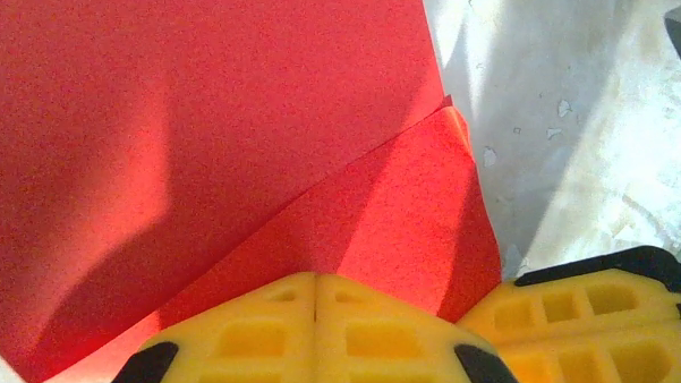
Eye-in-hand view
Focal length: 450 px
**Question:** The red paper at (194,34): lateral and vertical shift needed to align the TCP? Answer in a sentence.
**Answer:** To aim the arm at the red paper at (194,34), jog it 0.020 m left and 0.055 m up.

